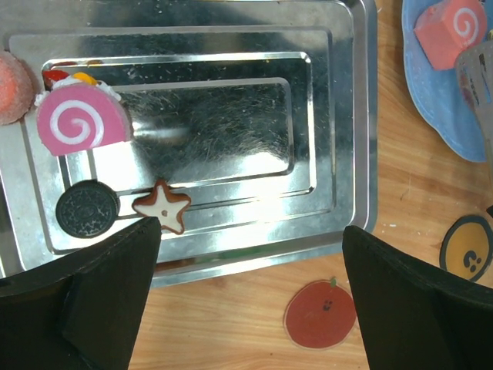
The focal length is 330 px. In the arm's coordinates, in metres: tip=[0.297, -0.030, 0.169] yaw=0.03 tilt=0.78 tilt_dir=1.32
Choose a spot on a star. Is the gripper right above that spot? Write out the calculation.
Star: at (163, 204)
Where the gripper would land: (205, 186)
Gap right in the picture ≈ -0.037 m
Gap up in the picture ≈ -0.014 m
Picture right, in the arm's axes = (cos(yaw), sin(yaw)) = (cos(0.03), sin(0.03)) = (1.000, 0.030)
Picture up, in the arm's axes = (-sin(yaw), cos(yaw)) = (-0.030, 1.000)
Move = gap right × picture right + gap up × picture up = -0.037 × (1.000, 0.030) + (-0.014) × (-0.030, 1.000) = (-0.037, -0.015) m
Goal = tip + move = (0.297, -0.030) + (-0.037, -0.015) = (0.260, -0.045) m
Length of the move = √((-0.037)² + (-0.015)²) = 0.040 m
Lined up (within 0.02 m)? 0.040 ≥ 0.02, so no
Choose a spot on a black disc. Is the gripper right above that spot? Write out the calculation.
Black disc: at (88, 202)
Where the gripper would land: (205, 186)
Gap right in the picture ≈ -0.095 m
Gap up in the picture ≈ -0.010 m
Picture right, in the arm's axes = (cos(yaw), sin(yaw)) = (cos(0.03), sin(0.03)) = (1.000, 0.030)
Picture up, in the arm's axes = (-sin(yaw), cos(yaw)) = (-0.030, 1.000)
Move = gap right × picture right + gap up × picture up = -0.095 × (1.000, 0.030) + (-0.010) × (-0.030, 1.000) = (-0.095, -0.013) m
Goal = tip + move = (0.297, -0.030) + (-0.095, -0.013) = (0.202, -0.043) m
Length of the move = √((-0.095)² + (-0.013)²) = 0.096 m
Lined up (within 0.02 m)? 0.096 ≥ 0.02, so no
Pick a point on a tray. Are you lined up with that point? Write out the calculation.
Tray: at (240, 77)
Where the gripper would land: (205, 186)
Gap right in the picture ≈ 0.030 m
Gap up in the picture ≈ 0.097 m
Picture right, in the arm's axes = (cos(yaw), sin(yaw)) = (cos(0.03), sin(0.03)) = (1.000, 0.030)
Picture up, in the arm's axes = (-sin(yaw), cos(yaw)) = (-0.030, 1.000)
Move = gap right × picture right + gap up × picture up = 0.030 × (1.000, 0.030) + 0.097 × (-0.030, 1.000) = (0.027, 0.098) m
Goal = tip + move = (0.297, -0.030) + (0.027, 0.098) = (0.324, 0.068) m
Length of the move = √(0.027² + 0.098²) = 0.102 m
Lined up (within 0.02 m)? 0.102 ≥ 0.02, so no
